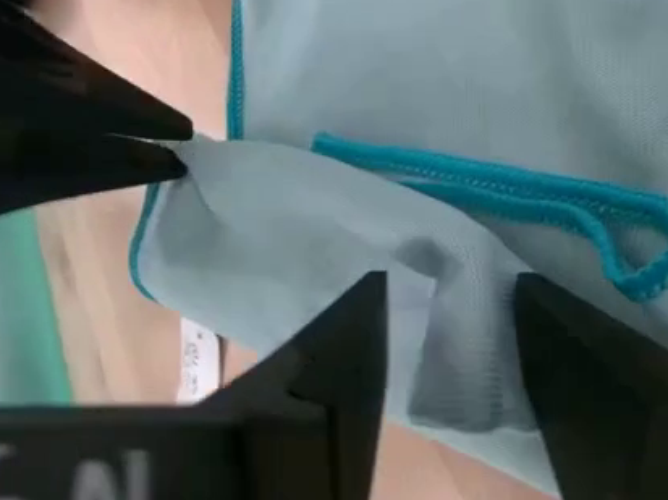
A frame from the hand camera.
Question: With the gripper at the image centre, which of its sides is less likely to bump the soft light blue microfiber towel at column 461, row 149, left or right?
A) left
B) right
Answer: A

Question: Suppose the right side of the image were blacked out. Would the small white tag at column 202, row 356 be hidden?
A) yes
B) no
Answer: B

